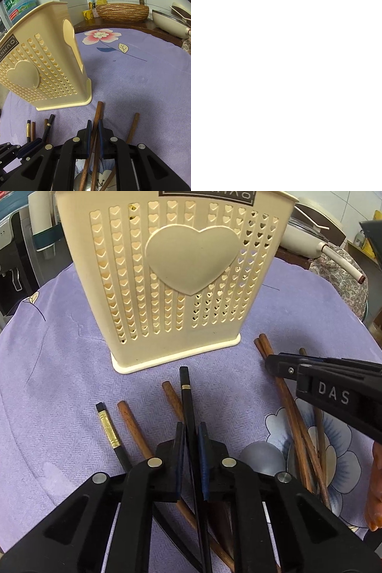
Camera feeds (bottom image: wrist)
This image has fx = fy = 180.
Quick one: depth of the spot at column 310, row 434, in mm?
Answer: Approximately 138 millimetres.
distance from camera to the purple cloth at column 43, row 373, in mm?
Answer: The camera is 146 millimetres from the purple cloth at column 43, row 373.
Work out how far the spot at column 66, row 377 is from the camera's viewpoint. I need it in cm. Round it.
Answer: 15 centimetres from the camera.
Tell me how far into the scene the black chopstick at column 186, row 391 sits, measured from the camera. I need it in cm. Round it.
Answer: The black chopstick at column 186, row 391 sits about 14 centimetres away.
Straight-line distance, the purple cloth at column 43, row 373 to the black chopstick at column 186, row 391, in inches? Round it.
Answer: It's about 6 inches.
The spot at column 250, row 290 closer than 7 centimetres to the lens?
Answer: No
